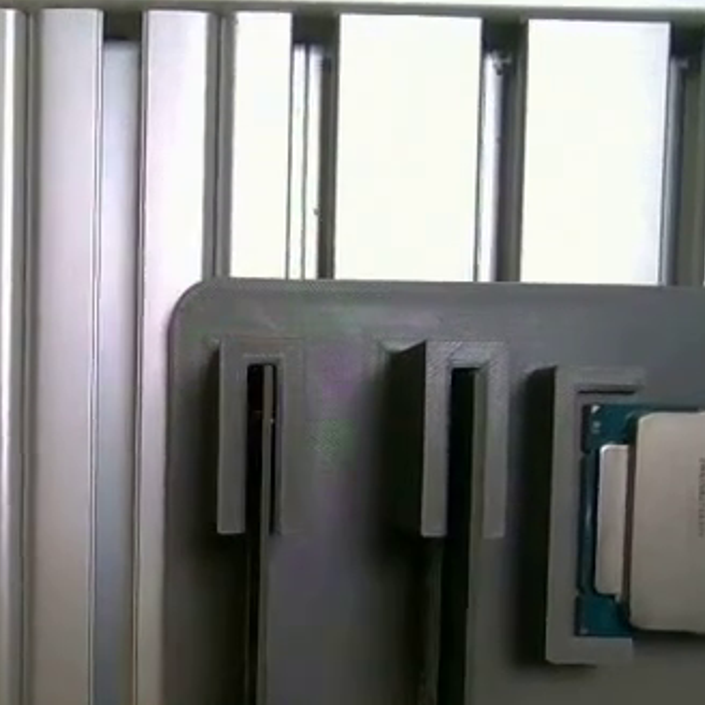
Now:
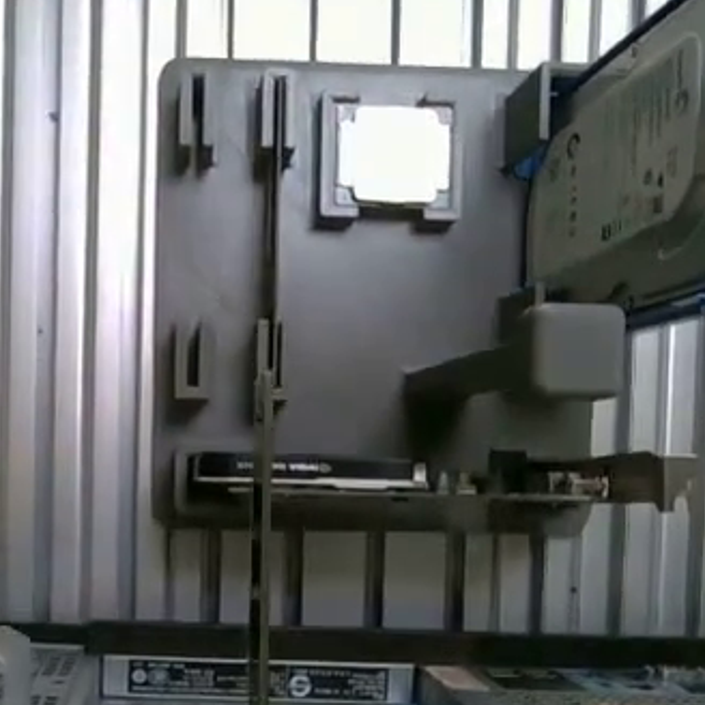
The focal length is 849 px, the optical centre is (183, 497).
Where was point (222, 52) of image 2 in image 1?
[308, 255]
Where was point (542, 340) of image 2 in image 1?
out of view
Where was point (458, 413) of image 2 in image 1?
out of view
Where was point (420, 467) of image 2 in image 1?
out of view
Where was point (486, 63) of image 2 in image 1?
out of view
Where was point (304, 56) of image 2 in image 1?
[491, 264]
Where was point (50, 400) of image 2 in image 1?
out of view
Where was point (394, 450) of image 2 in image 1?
out of view
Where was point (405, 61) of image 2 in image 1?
out of view
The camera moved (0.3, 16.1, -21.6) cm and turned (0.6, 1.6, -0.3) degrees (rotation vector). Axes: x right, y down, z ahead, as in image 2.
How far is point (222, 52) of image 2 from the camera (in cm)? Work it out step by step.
Same point in image 1: (308, 255)
Lens distortion: small
Corrected for the turn = (308, 255) rotated by (-0.6, -1.6, 0.3) degrees = (285, 266)
Disparity in y = 266 − 52 = 214 px
Pixels from centre = 266 − 497 = -231 px
Depth = (focal length × move down − pixels from centre × move ahead) / disparity = (849 × 16.1 − (-231) × (-21.6)) / 214 = (13668.9 − 4989.6) / 214 = 8679.3 / 214 = 40.6 cm
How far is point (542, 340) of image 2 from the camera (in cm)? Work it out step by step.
Same point in image 1: out of view, so can't triangulate
Depth by eye ≈ 25.9 cm
